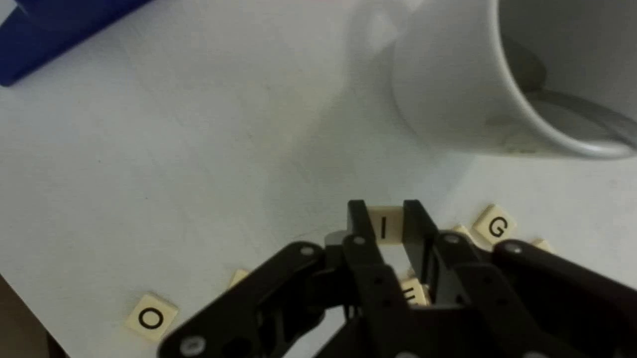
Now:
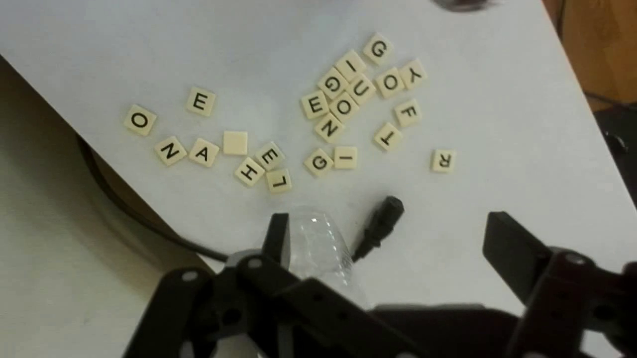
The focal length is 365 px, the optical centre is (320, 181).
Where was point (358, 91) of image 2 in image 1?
hidden
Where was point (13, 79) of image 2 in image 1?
out of view
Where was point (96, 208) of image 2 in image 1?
out of view
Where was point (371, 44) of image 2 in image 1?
[488, 221]
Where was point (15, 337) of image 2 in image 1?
out of view
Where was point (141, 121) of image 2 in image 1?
[153, 319]
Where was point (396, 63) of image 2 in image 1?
hidden
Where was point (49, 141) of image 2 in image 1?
[2, 340]
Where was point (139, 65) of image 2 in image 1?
[164, 239]
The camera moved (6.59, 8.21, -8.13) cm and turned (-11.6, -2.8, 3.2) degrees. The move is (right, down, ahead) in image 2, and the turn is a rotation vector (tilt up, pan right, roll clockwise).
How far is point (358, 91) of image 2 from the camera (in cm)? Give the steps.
Same point in image 1: hidden, so can't triangulate
Depth by eye ≈ 29.2 cm
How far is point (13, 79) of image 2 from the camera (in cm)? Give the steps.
Same point in image 1: out of view, so can't triangulate
Depth by eye ≈ 27.6 cm
